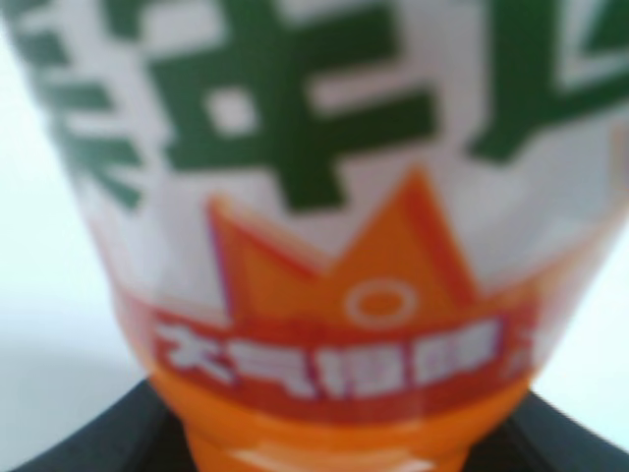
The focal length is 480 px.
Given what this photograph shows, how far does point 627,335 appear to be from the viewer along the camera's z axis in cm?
19.9

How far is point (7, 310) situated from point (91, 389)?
0.168 ft

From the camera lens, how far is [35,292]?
0.684 ft

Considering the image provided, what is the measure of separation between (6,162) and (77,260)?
8.6cm

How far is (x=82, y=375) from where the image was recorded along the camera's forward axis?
7.53 inches

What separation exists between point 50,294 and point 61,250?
0.075 feet

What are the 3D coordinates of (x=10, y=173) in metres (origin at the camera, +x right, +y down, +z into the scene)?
(-0.160, -0.024, 0.256)

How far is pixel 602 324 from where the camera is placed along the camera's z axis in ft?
0.660

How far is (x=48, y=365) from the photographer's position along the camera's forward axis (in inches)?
7.54

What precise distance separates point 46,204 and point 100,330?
0.263ft

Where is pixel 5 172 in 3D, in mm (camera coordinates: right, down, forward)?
(-162, -25, 257)

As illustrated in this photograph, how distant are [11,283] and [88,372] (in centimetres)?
5.5

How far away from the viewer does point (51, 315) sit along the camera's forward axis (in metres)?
0.204

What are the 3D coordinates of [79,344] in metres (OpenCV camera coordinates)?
(-0.096, 0.051, 0.199)

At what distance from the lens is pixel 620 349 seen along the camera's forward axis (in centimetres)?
19.6

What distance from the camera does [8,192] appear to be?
245 mm

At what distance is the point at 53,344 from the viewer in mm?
196

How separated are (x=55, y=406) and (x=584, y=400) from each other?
198 mm
